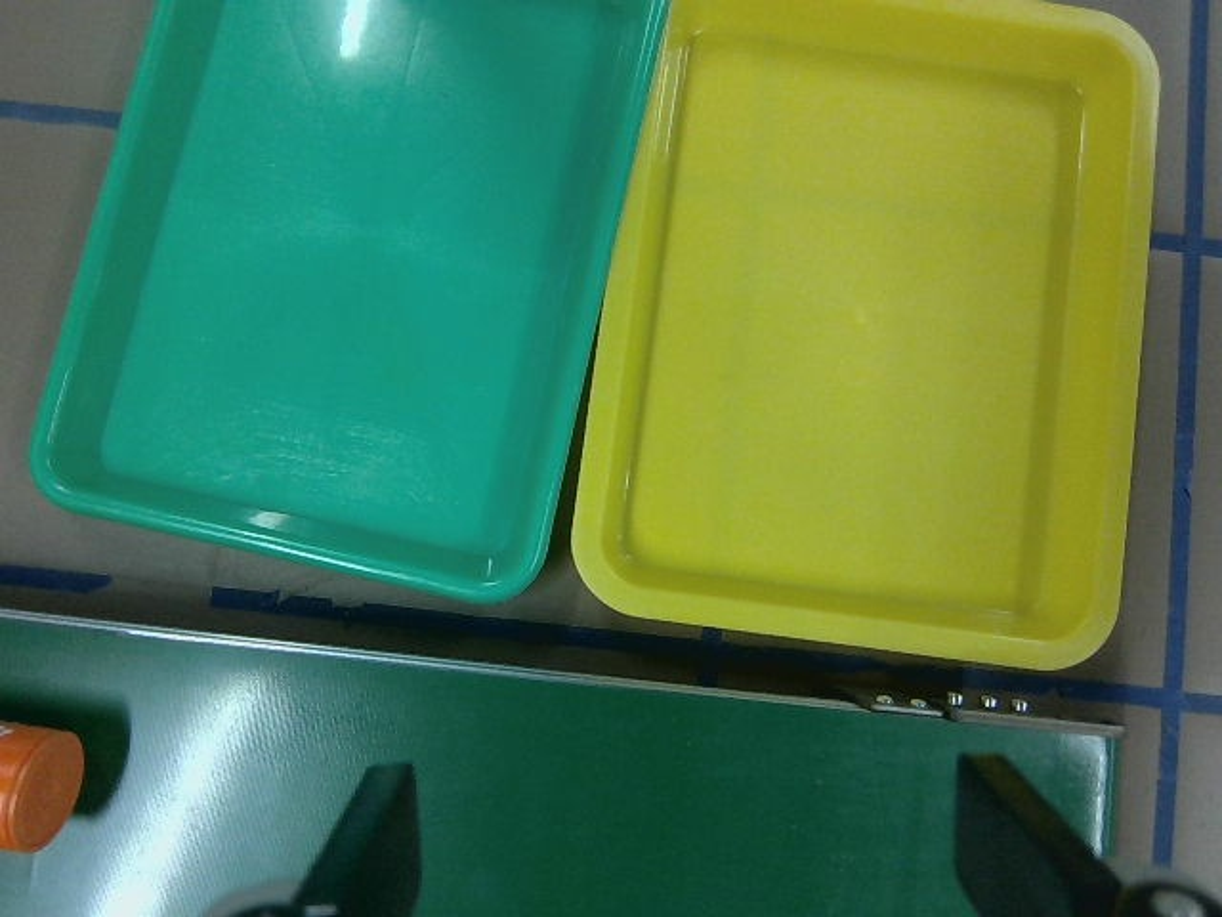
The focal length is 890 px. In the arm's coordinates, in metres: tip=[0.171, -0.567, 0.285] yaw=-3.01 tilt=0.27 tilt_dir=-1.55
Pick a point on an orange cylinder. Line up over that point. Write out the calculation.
Orange cylinder: pixel (41, 759)
Spot straight below the gripper: (630, 672)
Error right in the image ≈ -0.229 m
Error up in the image ≈ -0.026 m
Image right, in the arm's axes = (cos(yaw), sin(yaw)) = (cos(-3.01), sin(-3.01)) = (-0.991, -0.131)
Image up, in the arm's axes = (-sin(yaw), cos(yaw)) = (0.131, -0.991)
Move = error right × image right + error up × image up = -0.229 × (-0.991, -0.131) + (-0.026) × (0.131, -0.991) = (0.224, 0.056) m
New position = tip + move = (0.171, -0.567) + (0.224, 0.056) = (0.395, -0.511) m
Distance to move = √(0.224² + 0.056²) = 0.231 m
Lined up before the move (within 0.02 m)? 0.231 ≥ 0.02, so no
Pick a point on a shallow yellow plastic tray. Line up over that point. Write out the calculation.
Shallow yellow plastic tray: pixel (863, 400)
Spot straight below the gripper: (630, 672)
Error right in the image ≈ 0.123 m
Error up in the image ≈ 0.129 m
Image right, in the arm's axes = (cos(yaw), sin(yaw)) = (cos(-3.01), sin(-3.01)) = (-0.991, -0.131)
Image up, in the arm's axes = (-sin(yaw), cos(yaw)) = (0.131, -0.991)
Move = error right × image right + error up × image up = 0.123 × (-0.991, -0.131) + 0.129 × (0.131, -0.991) = (-0.105, -0.144) m
New position = tip + move = (0.171, -0.567) + (-0.105, -0.144) = (0.066, -0.711) m
Distance to move = √((-0.105)² + (-0.144)²) = 0.178 m
Lined up before the move (within 0.02 m)? 0.178 ≥ 0.02, so no
